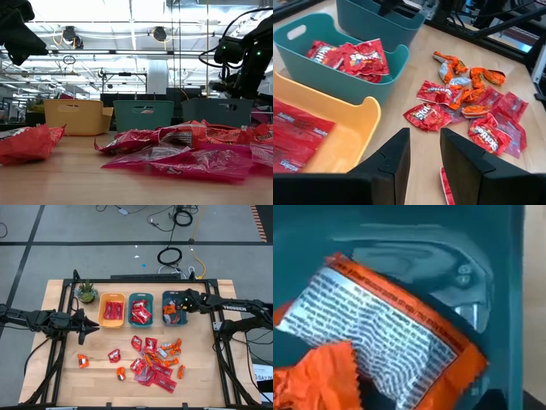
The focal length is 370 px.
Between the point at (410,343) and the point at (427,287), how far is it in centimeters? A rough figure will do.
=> 3 cm
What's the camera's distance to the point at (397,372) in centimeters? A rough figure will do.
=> 14 cm
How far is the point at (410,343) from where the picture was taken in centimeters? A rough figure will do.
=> 14 cm
